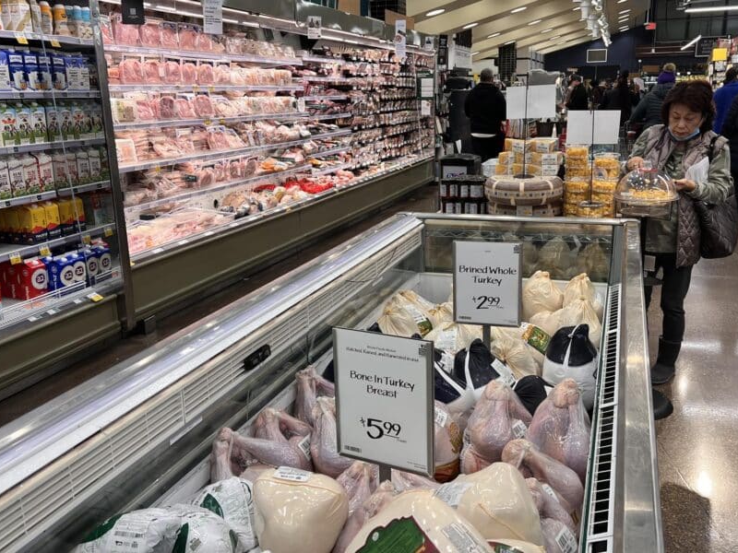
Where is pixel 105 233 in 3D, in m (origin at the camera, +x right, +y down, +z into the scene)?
(-1.77, -0.29, 4.69)

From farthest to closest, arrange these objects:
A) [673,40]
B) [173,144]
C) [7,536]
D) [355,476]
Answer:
1. [673,40]
2. [173,144]
3. [355,476]
4. [7,536]

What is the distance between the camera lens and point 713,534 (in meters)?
2.65

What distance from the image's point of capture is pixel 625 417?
4.20 feet

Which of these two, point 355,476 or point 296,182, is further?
point 296,182

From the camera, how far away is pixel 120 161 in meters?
5.07

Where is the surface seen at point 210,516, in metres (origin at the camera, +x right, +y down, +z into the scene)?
(-0.28, 0.43, 1.23)

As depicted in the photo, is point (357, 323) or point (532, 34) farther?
point (532, 34)

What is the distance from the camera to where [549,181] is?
3973 millimetres

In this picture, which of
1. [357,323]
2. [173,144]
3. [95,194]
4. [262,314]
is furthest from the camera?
[173,144]

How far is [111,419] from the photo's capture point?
1.26m

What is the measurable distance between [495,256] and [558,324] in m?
0.49

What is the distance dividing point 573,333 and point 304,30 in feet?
21.1

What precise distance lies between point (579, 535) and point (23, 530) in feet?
3.11

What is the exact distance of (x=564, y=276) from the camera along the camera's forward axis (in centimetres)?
294

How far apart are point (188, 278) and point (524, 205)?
2.86 meters

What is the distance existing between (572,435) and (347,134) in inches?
319

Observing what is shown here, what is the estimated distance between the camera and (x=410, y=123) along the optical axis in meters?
12.0

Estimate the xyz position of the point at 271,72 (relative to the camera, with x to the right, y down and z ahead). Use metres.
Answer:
(-1.02, -2.15, 7.28)

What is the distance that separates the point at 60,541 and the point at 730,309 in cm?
526

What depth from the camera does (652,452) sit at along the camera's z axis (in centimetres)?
116

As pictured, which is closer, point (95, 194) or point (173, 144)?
point (95, 194)

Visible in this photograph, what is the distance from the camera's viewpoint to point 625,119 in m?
13.9
